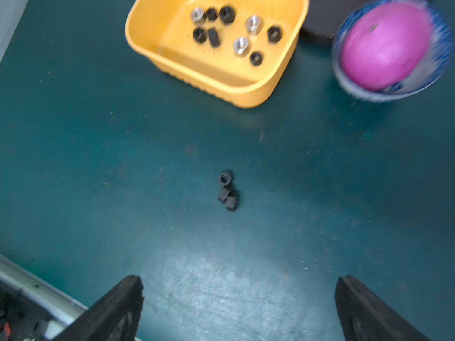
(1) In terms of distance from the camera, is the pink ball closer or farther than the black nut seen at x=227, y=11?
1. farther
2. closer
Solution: 2. closer
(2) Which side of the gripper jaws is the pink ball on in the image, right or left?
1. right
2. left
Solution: 1. right
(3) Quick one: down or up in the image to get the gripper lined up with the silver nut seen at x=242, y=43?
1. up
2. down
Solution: 1. up
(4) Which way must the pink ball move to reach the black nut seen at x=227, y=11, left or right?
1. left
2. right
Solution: 1. left
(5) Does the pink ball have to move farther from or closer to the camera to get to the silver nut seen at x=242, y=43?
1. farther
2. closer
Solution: 1. farther
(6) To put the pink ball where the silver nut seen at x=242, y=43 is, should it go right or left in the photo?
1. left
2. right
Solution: 1. left
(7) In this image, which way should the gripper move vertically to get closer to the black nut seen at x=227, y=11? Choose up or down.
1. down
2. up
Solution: 2. up
